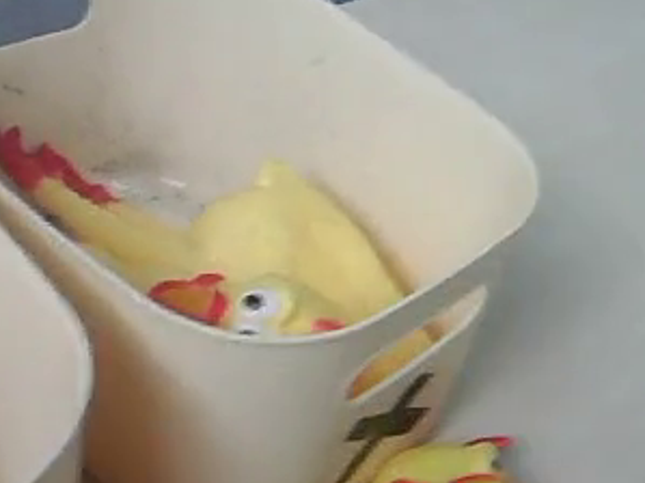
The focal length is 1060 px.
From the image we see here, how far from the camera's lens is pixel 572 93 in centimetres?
73.1

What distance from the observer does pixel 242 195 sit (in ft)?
1.51

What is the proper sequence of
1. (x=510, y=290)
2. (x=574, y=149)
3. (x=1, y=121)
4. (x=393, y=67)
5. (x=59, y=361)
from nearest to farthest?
(x=59, y=361) → (x=393, y=67) → (x=1, y=121) → (x=510, y=290) → (x=574, y=149)

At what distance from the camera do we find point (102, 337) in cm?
35.5

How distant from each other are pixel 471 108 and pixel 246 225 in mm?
104

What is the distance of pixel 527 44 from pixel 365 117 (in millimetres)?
337

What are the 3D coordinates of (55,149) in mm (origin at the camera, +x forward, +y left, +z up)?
(540, 128, 44)

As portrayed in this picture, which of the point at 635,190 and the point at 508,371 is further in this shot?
the point at 635,190

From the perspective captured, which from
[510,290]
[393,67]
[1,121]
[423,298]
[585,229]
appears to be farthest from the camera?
[585,229]

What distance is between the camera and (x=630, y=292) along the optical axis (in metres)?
0.58

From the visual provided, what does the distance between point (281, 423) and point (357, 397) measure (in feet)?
0.12

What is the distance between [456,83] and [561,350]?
0.24 meters

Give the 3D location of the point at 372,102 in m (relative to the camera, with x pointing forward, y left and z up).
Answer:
(0.471, -0.022, 0.061)

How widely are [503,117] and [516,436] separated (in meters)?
0.27

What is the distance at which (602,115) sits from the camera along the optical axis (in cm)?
71.8

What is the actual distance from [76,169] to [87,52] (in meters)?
0.06

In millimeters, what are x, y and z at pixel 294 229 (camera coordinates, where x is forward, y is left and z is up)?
(447, 11, 5)

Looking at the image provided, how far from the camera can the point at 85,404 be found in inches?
11.45

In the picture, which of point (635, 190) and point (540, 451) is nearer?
point (540, 451)

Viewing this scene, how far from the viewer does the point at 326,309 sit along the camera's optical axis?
1.192 feet

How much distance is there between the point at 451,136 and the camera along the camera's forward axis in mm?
444

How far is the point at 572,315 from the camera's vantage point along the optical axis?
1.843 ft

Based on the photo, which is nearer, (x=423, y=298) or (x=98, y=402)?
(x=423, y=298)
